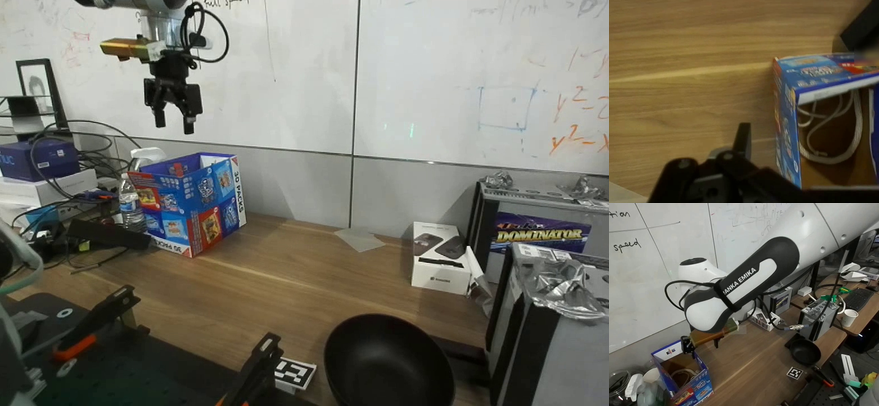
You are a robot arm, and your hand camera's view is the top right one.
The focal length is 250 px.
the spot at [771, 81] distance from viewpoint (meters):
0.491
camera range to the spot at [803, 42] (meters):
0.463
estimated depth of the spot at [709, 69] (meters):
0.481
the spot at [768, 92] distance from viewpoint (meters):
0.500
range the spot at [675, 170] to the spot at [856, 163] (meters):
0.479
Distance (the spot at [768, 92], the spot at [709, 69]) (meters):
0.124
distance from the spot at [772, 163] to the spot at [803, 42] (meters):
0.276
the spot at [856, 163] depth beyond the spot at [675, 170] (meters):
0.388
